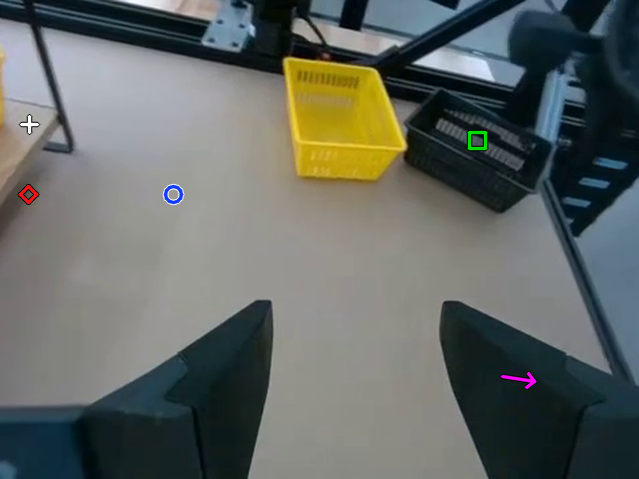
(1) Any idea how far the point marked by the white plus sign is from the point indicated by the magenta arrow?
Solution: 0.446 meters
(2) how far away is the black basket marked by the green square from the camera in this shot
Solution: 0.565 meters
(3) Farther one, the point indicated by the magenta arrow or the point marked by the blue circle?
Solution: The point marked by the blue circle
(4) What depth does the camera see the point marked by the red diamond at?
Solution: 0.390 meters
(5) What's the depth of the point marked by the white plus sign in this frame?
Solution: 0.381 meters
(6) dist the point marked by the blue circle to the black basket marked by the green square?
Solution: 0.387 meters
